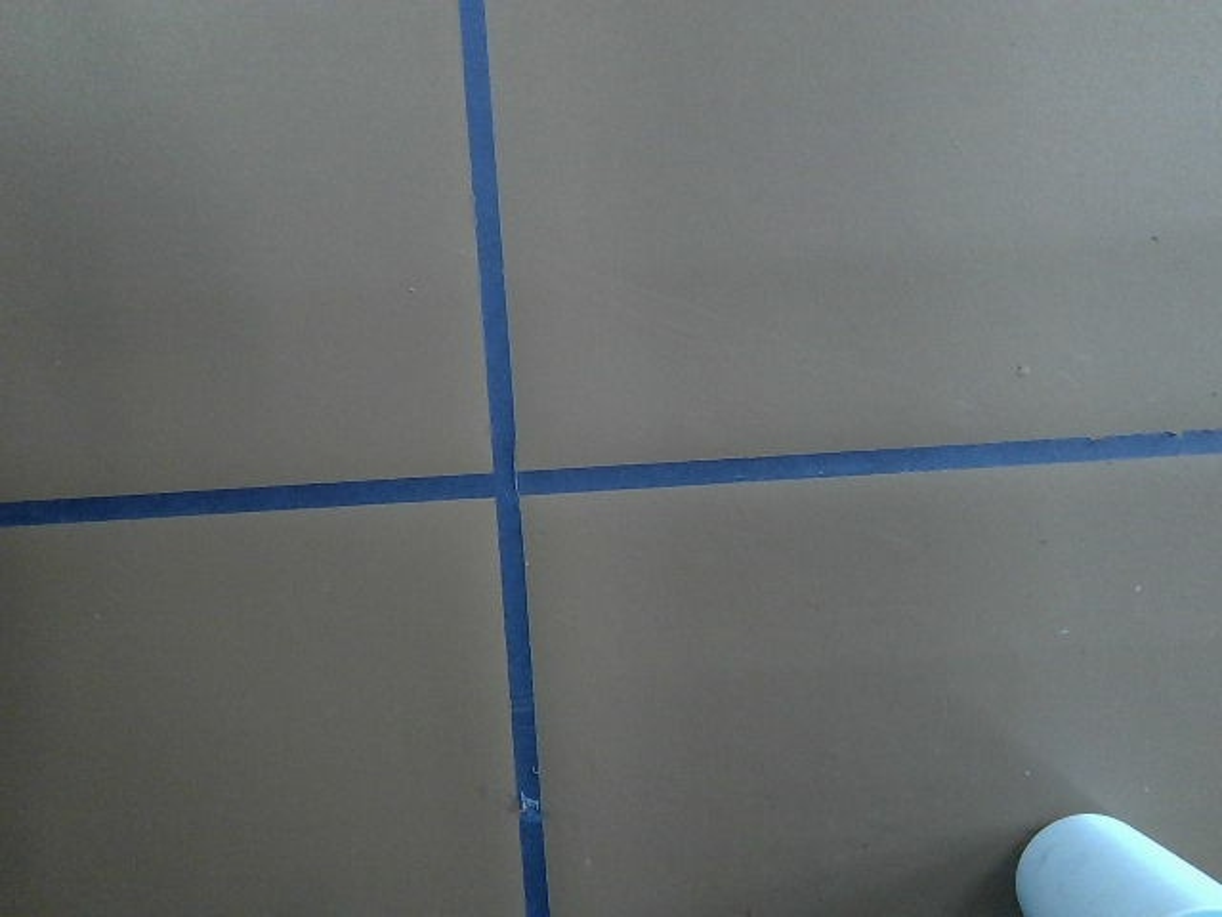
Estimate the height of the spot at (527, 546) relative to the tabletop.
about 0.0 centimeters
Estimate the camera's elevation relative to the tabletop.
about 35.1 centimeters
